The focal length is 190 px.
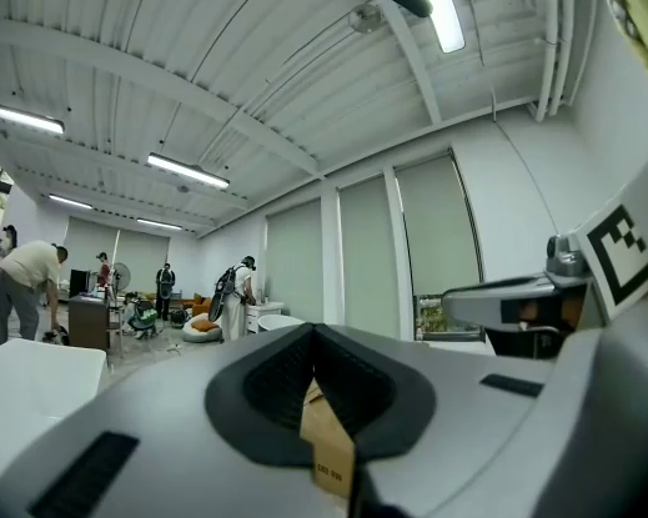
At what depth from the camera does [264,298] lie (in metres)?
3.107

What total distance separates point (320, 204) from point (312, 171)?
0.551 meters

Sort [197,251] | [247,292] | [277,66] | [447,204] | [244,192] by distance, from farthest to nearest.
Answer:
[197,251]
[244,192]
[247,292]
[447,204]
[277,66]

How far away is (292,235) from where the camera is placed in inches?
123.78

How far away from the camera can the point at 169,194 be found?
289.9cm

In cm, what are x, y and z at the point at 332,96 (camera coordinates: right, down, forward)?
(12.1, -158.7, 146.0)

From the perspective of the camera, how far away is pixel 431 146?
70.68 inches

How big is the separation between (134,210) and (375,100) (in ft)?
16.480

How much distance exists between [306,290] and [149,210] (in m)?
4.014

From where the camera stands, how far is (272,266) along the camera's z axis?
336.8 centimetres

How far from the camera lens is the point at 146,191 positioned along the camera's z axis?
2653 millimetres

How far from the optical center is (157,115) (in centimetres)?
123.7

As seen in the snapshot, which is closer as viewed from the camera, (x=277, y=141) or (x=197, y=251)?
(x=277, y=141)

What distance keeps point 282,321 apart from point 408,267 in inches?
67.92

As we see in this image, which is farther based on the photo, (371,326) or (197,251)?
(197,251)

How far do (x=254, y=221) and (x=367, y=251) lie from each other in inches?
101.62

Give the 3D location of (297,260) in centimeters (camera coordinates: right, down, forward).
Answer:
(-41.9, 2.4, 301.0)

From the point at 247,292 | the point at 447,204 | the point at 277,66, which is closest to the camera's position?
the point at 277,66

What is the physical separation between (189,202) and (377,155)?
386.5cm

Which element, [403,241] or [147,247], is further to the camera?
[147,247]

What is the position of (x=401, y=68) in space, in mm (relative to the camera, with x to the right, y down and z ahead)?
(743, -1650, 1123)

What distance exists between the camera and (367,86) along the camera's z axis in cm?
134.7

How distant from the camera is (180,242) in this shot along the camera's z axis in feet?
13.697
